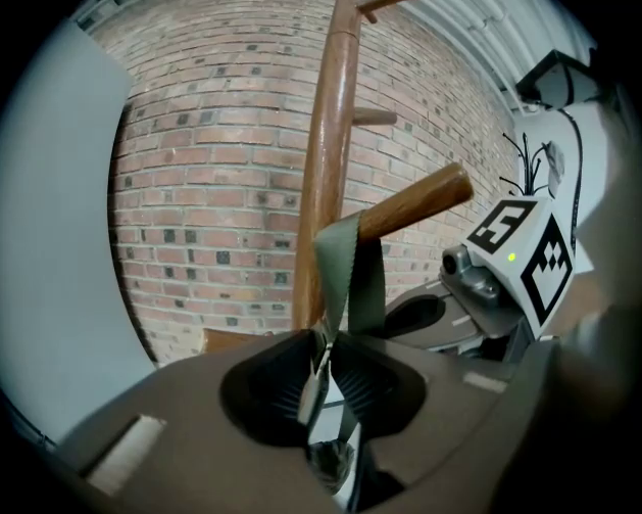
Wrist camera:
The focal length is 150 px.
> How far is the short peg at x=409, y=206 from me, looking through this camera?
approx. 6.0cm
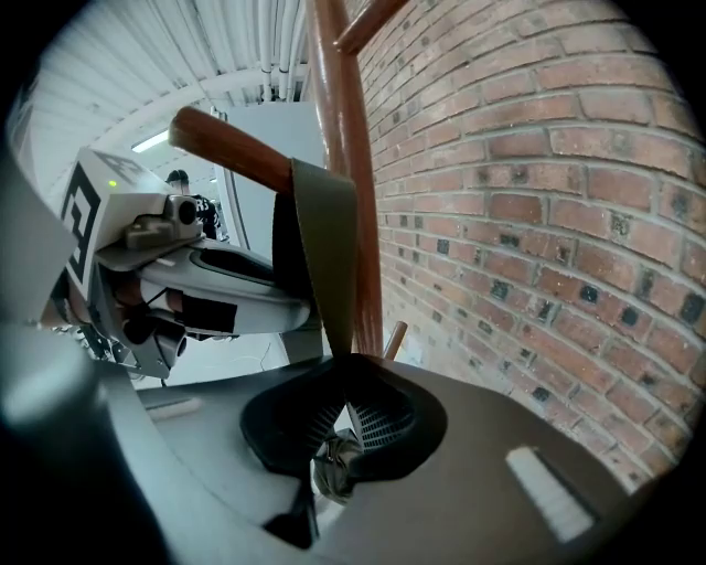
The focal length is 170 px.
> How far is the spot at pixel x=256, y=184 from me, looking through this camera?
approx. 50.7cm
